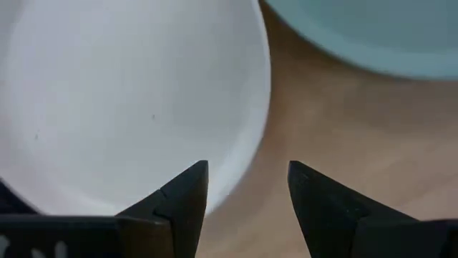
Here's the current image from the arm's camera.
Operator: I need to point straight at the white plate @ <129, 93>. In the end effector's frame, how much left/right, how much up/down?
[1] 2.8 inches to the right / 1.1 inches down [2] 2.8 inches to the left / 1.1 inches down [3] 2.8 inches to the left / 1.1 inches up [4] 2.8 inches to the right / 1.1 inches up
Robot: 3
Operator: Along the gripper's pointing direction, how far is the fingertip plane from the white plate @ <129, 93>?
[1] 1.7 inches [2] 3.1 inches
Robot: 1
